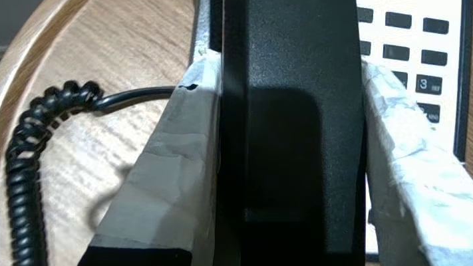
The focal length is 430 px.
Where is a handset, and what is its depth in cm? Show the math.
Location: (287, 10)
Opposite edges: (222, 81), (360, 71)
Size in the image = √((360 - 222)² + (81 - 71)²) = 138 px
Real size ≈ 3.1 cm
Distance = focal length × real size / size in the image = 430 × 3.1 / 138 = 9.7 cm
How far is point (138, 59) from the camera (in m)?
0.26
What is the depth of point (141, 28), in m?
0.26
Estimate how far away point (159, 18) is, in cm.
26.7
